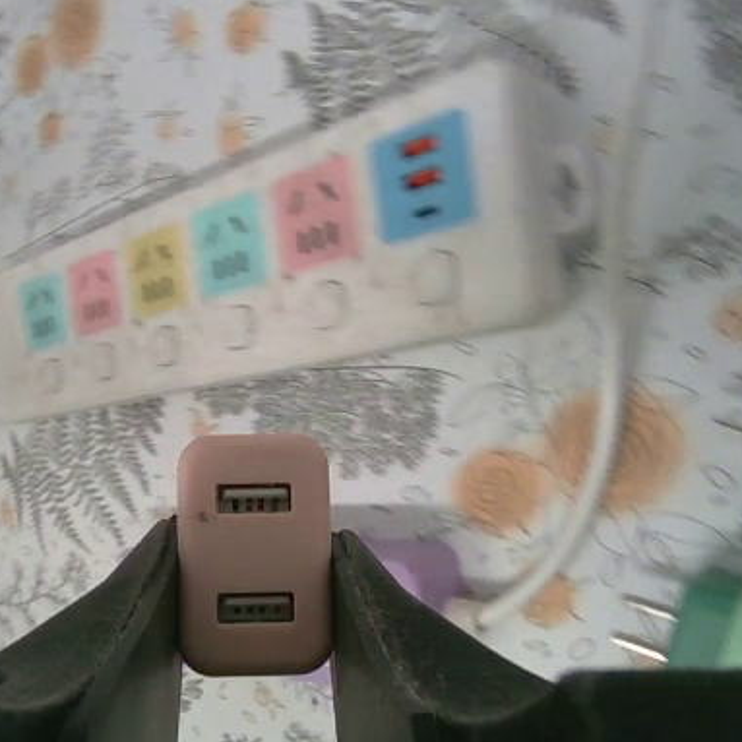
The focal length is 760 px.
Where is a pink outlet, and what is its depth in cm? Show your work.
Location: (314, 198)
Edge pixels: (309, 168), (324, 264)
Span in the image = sqrt((324 - 309)^2 + (264 - 168)^2) = 97 px
True span ≈ 3.4 cm
Distance = focal length * true span / span in the image = 760 * 3.4 / 97 = 26.6 cm
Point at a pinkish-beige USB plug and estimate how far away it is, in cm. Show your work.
Location: (254, 493)
Edge pixels: (251, 434), (258, 673)
Span in the image = sqrt((258 - 251)^2 + (673 - 434)^2) = 239 px
True span ≈ 3.9 cm
Distance = focal length * true span / span in the image = 760 * 3.9 / 239 = 12.4 cm
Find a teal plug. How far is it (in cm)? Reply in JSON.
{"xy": [733, 622], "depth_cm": 19.7}
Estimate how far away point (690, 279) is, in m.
0.22
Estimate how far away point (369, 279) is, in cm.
25.2
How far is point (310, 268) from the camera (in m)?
0.27
